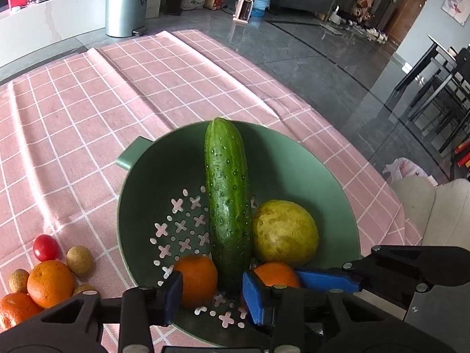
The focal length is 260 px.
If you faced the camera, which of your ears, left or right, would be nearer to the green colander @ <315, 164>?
Left.

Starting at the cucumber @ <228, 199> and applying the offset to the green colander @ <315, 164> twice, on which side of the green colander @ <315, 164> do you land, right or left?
Right.

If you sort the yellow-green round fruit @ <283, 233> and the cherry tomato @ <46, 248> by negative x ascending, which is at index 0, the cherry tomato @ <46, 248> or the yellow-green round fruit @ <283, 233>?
The yellow-green round fruit.

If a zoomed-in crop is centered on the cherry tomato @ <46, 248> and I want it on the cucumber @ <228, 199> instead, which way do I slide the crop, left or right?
Right.

